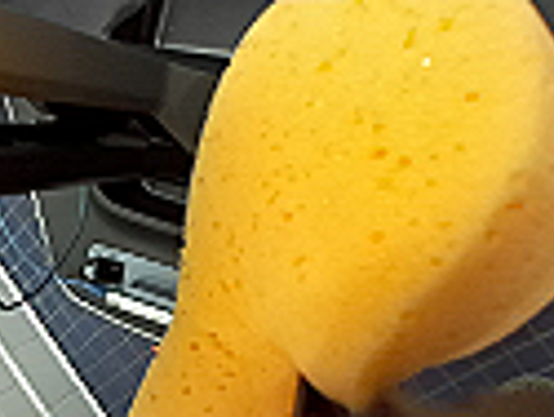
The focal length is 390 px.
### Check whether the distance from the camera to the spot at [73, 246] exceeds 76 cm.
nope

### is the spot at [86, 232] closer than 100 cm to the camera
yep

### Estimate the distance between the camera and the spot at [175, 263]. Answer in a sentence.
The camera is 42.7 cm from the spot at [175, 263].

### Work out how far the spot at [148, 277] is from the spot at [175, 263]. Tell me briefly.
~3.6 cm

### Camera-to-spot at [223, 19] range? Tell me briefly.
Close to 42.2 cm.

### How far is the spot at [148, 277] from me, looking through this camera? Tell me briefly.
Around 43.2 cm.

### How far off is the spot at [99, 241] from whoever took this picture? Tell me briefly.
Looks like 44.9 cm.

